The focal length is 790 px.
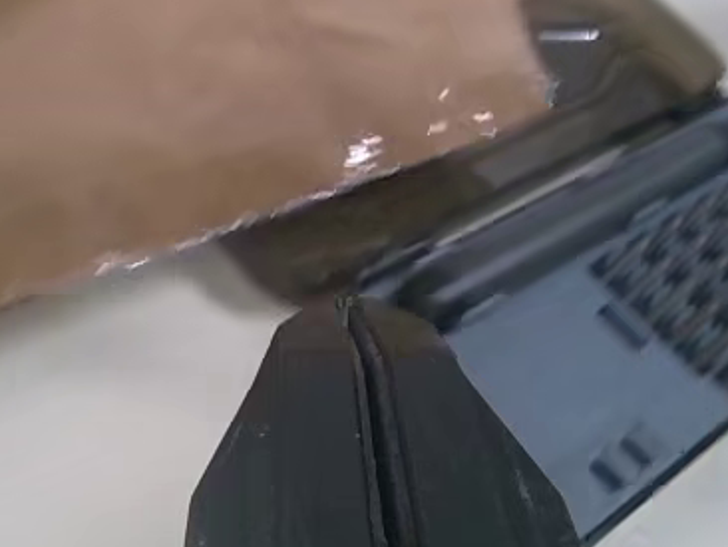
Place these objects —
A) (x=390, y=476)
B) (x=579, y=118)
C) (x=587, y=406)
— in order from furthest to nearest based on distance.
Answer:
1. (x=579, y=118)
2. (x=587, y=406)
3. (x=390, y=476)

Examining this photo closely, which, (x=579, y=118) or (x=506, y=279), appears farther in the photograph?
(x=579, y=118)

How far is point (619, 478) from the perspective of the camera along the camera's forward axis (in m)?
0.19

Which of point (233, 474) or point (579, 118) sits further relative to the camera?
point (579, 118)

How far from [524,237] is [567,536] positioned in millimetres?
158

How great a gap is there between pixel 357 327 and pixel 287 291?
0.425ft

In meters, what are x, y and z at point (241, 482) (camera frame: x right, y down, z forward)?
(-0.010, 0.017, 0.064)

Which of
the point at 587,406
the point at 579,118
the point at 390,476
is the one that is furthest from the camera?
the point at 579,118

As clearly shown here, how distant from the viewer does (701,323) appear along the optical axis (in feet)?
0.71

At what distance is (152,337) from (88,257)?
0.098 ft

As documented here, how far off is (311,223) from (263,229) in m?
0.01

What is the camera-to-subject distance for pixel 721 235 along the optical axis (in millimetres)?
239

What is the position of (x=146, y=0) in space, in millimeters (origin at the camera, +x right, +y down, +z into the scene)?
(-51, -64, 178)

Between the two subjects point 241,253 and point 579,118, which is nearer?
point 241,253

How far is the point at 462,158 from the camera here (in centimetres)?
25.4

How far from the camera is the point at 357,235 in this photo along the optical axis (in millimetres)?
227

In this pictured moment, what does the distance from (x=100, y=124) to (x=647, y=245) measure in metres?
0.15

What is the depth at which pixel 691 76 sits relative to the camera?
0.30 meters

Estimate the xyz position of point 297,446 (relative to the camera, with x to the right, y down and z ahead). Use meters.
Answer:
(-0.006, 0.015, 0.066)

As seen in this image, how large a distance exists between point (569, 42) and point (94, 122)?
192 mm

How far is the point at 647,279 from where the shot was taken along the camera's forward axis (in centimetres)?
22.4

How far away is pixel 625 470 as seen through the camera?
7.37 inches

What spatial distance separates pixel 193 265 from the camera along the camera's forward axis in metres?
0.22
